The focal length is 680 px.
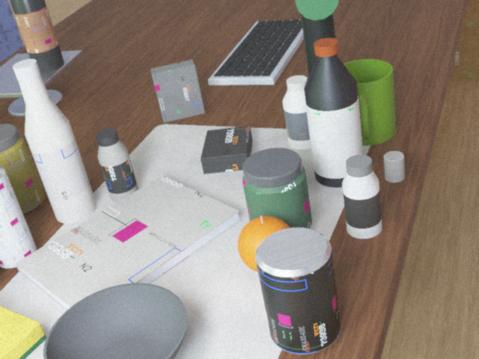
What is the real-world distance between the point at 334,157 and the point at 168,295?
1.005 ft

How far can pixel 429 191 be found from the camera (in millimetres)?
1929

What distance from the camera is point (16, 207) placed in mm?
869

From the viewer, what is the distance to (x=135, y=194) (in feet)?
3.207

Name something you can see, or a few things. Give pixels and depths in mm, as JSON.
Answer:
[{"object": "jar", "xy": [277, 187], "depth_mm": 805}, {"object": "book", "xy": [128, 241], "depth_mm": 880}]

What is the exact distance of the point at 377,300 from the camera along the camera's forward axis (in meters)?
0.738

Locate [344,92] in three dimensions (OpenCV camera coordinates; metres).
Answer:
(0.132, -0.110, 0.862)

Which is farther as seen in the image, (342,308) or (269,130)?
(269,130)

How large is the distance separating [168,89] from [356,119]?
392 millimetres

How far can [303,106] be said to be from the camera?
99.7 centimetres

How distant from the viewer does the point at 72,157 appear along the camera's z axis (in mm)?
929

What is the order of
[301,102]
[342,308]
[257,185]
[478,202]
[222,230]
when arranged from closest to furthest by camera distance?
1. [342,308]
2. [257,185]
3. [222,230]
4. [301,102]
5. [478,202]

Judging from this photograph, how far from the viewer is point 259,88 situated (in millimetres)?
1250

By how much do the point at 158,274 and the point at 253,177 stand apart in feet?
0.547

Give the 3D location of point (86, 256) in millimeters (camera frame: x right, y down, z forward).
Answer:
(-194, 97, 869)

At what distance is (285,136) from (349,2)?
0.619m

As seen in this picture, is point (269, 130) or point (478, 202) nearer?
point (269, 130)

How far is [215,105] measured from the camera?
48.08 inches
